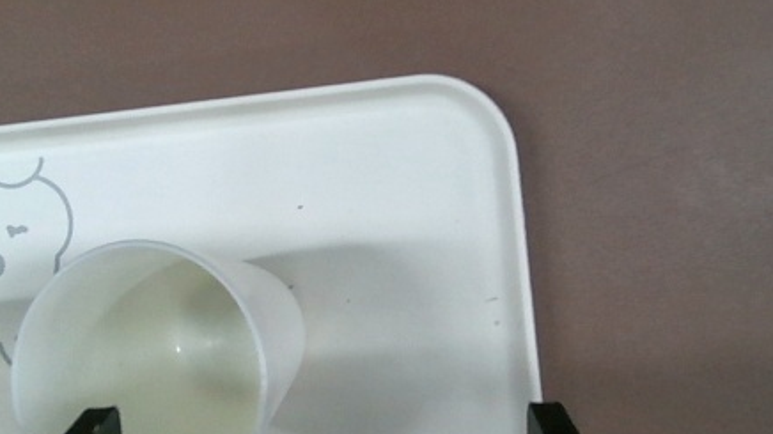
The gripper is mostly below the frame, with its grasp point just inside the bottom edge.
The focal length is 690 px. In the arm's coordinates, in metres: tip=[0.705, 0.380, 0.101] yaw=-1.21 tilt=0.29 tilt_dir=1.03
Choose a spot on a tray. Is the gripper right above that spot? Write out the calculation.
Tray: at (371, 190)
Spot straight below the gripper: (387, 350)
Error right in the picture ≈ -0.005 m
Error up in the picture ≈ 0.061 m
Picture right, in the arm's axes = (cos(yaw), sin(yaw)) = (cos(-1.21), sin(-1.21)) = (0.353, -0.936)
Picture up, in the arm's axes = (-sin(yaw), cos(yaw)) = (0.936, 0.353)
Move = error right × picture right + error up × picture up = -0.005 × (0.353, -0.936) + 0.061 × (0.936, 0.353) = (0.055, 0.026) m
Goal = tip + move = (0.705, 0.380) + (0.055, 0.026) = (0.760, 0.406) m
Distance to move = √(0.055² + 0.026²) = 0.061 m
Lined up (within 0.02 m)? 0.061 ≥ 0.02, so no
